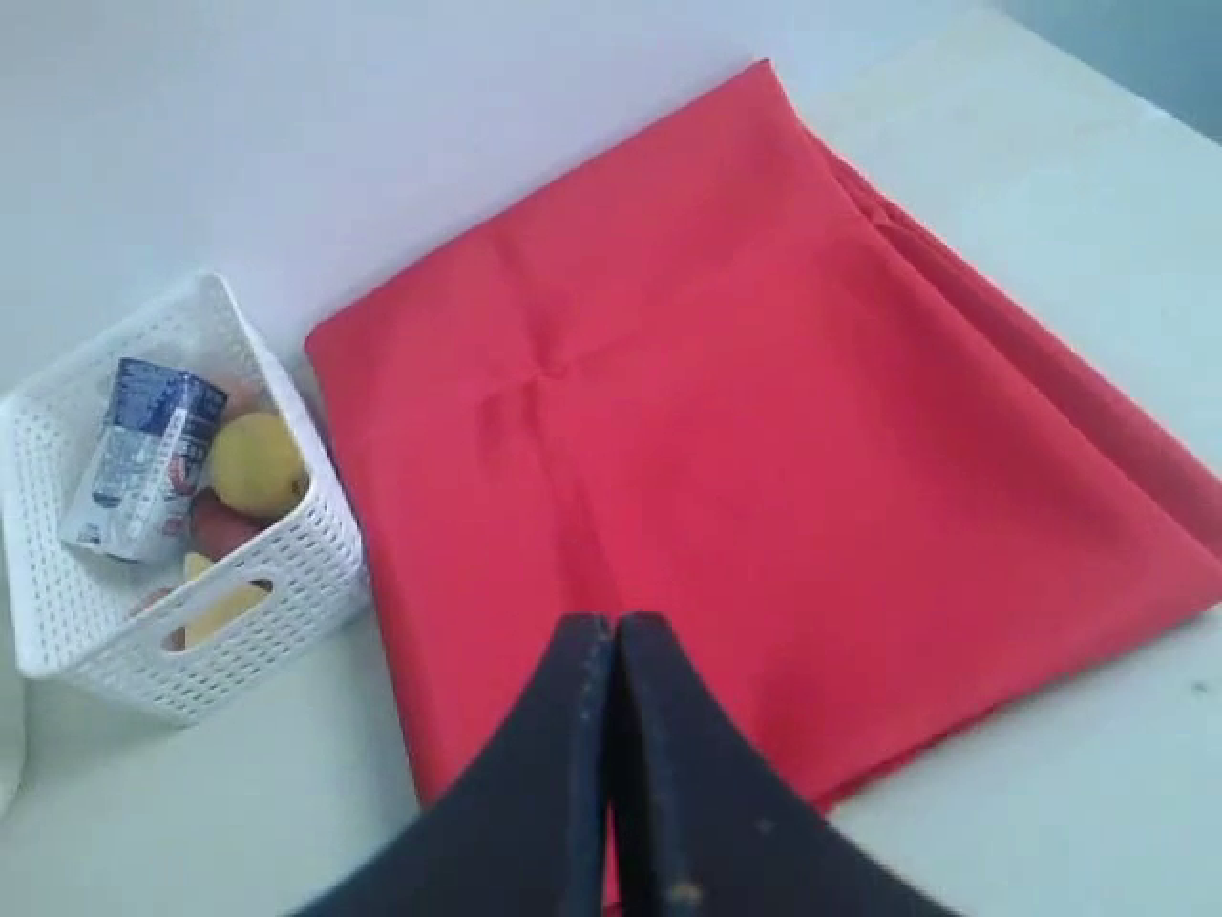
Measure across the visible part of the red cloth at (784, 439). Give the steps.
Actual size ≈ 33.5 cm
Edges: (386, 647), (1026, 314)
Size in the image = √((1026 - 386)² + (647 - 314)²) = 721 px
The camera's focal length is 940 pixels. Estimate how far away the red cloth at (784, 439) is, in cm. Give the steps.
Distance from the camera = focal length × actual size / size in the image = 940 × 33.5 / 721 = 43.7 cm
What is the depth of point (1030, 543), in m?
0.378
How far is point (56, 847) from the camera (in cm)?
45.0
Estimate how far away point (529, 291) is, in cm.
55.2
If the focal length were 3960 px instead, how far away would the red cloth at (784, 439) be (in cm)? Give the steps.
Distance from the camera = focal length × actual size / size in the image = 3960 × 33.5 / 721 = 184.0 cm
